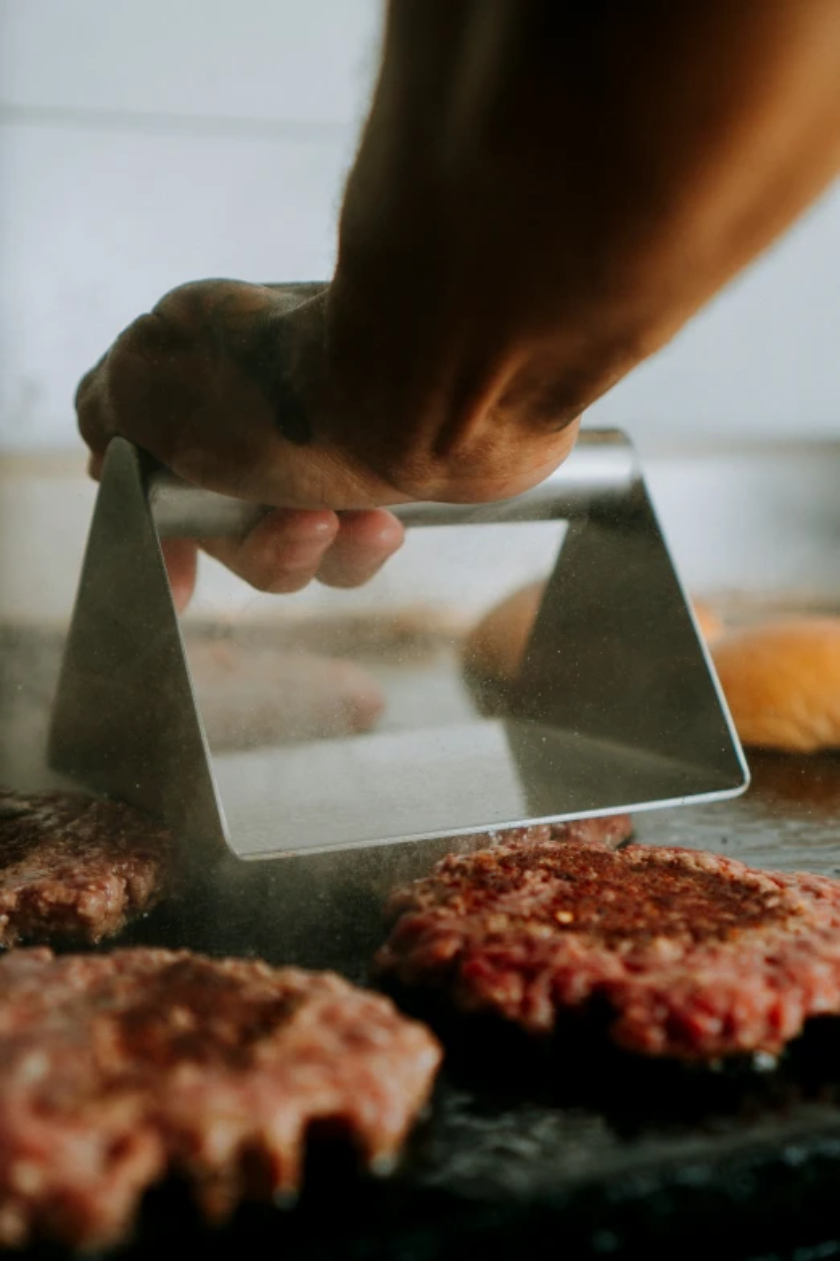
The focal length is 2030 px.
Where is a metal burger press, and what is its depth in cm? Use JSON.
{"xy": [432, 778], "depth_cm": 48.0}
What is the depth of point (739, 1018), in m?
0.360
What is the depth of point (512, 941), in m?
0.379
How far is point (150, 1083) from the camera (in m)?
0.322
